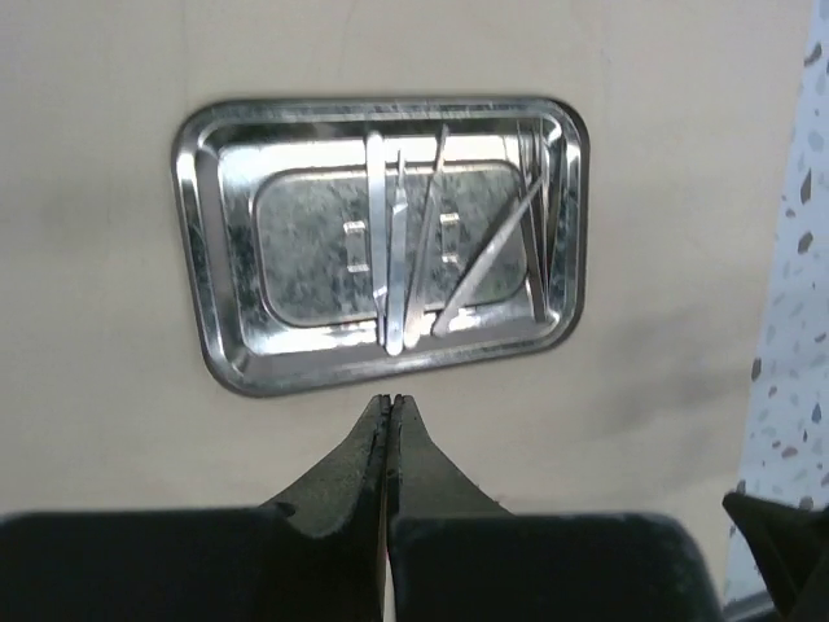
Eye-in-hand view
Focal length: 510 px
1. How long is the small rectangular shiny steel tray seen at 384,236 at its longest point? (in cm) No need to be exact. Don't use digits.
Twenty-five centimetres.
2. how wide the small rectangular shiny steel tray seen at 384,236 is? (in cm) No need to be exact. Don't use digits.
Sixteen centimetres.
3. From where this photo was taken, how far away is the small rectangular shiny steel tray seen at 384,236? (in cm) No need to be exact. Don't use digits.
Thirty centimetres.
